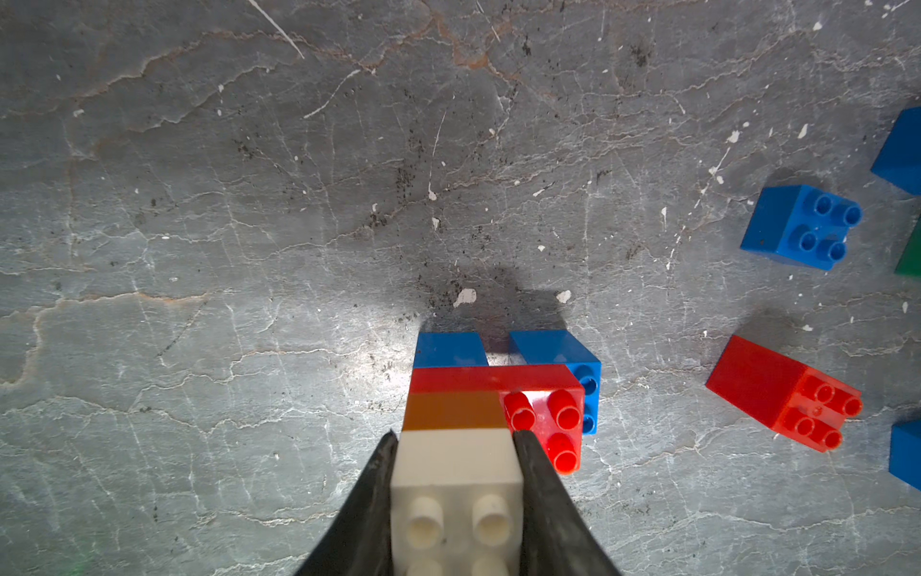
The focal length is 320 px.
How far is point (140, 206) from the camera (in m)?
0.140
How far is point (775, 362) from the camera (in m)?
0.144
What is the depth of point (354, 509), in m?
0.067
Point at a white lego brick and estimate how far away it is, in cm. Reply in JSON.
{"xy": [455, 483], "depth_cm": 6.6}
